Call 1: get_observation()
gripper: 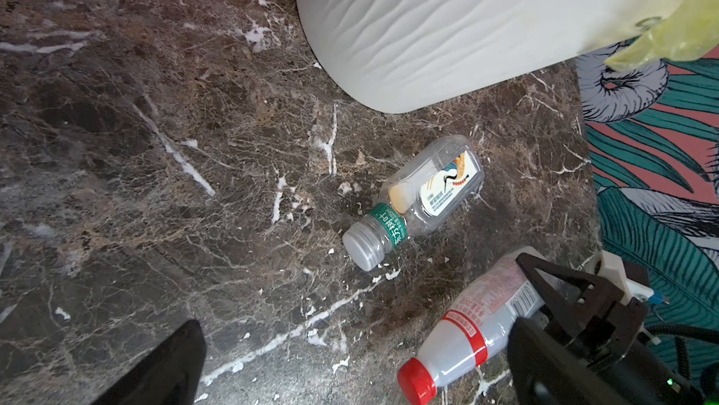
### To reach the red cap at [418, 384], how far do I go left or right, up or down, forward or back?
0.054 metres to the right / 0.177 metres down / 0.085 metres forward

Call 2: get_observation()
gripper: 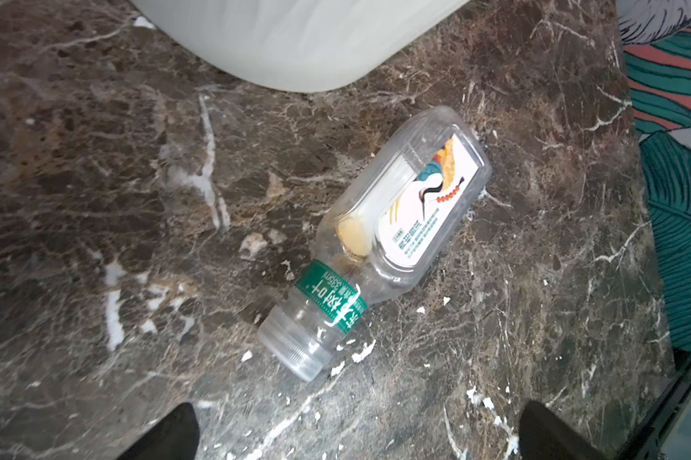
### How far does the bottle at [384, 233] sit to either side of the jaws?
0.016 metres to the right

